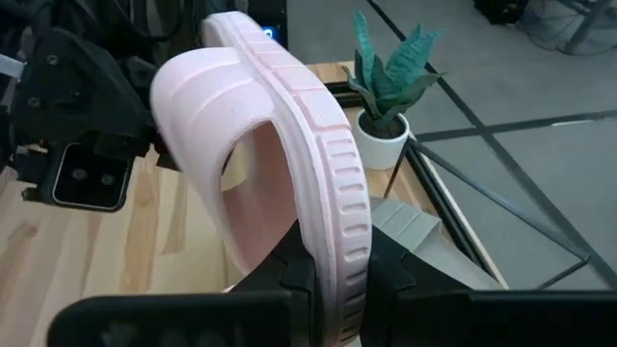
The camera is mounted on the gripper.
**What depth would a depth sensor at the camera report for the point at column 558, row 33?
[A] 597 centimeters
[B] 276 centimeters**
B

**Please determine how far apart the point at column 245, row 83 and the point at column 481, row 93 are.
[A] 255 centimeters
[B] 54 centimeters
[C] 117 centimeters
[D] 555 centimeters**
A

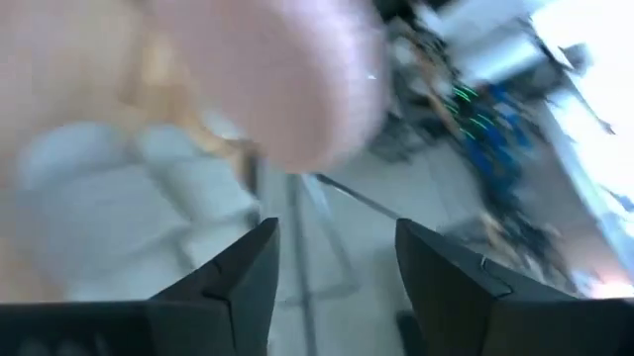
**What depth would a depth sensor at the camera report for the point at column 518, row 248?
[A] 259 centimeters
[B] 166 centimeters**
A

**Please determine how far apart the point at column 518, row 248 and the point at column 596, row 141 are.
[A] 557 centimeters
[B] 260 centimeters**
B

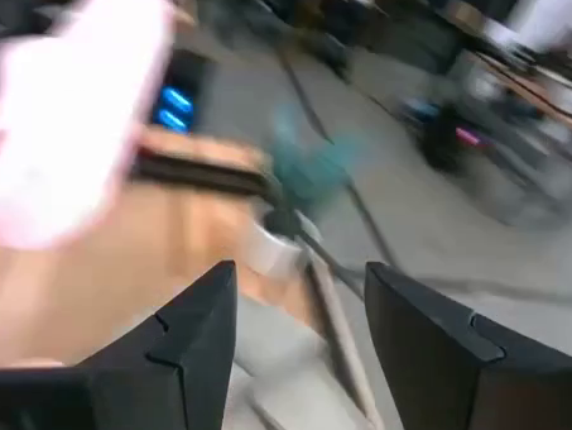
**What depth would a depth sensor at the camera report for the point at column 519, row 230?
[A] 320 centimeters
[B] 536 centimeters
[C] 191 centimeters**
A

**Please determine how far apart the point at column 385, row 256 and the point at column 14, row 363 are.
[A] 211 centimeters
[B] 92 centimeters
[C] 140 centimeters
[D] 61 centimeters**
A

